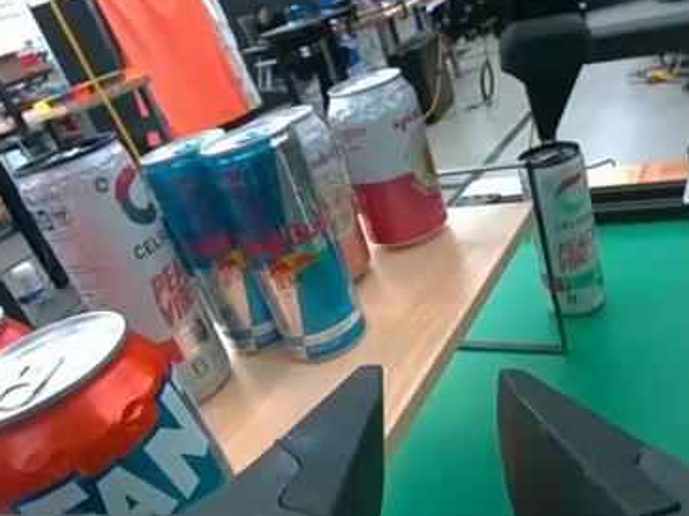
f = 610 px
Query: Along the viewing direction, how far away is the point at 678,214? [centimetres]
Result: approximately 65.1cm
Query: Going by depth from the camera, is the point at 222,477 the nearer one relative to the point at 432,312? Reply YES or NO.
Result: YES
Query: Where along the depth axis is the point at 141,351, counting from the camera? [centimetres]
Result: approximately 18.4cm
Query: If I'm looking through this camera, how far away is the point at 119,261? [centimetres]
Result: approximately 32.2cm
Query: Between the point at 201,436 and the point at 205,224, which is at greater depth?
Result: the point at 205,224
